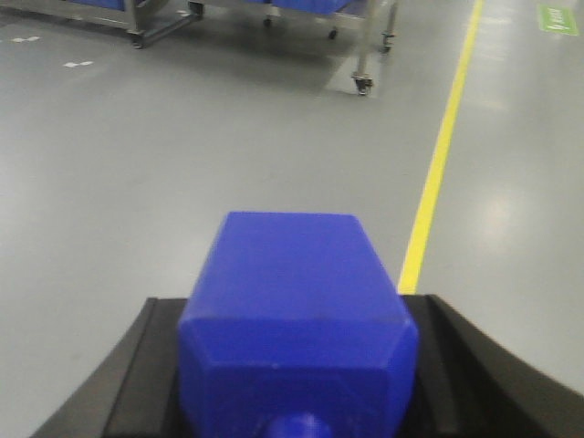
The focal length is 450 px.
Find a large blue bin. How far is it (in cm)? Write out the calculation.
Position in the image: (298, 332)
Opposite edges: (179, 325), (414, 325)
Size in pixels = 414 - 179 = 235 px
Real size ≈ 4.2 cm
Distance from the camera = focal length · real size / size in pixels = 450 · 4.2 / 235 = 8.0 cm
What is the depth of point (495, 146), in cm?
214.7
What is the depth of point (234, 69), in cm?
269.3
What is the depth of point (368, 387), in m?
0.073
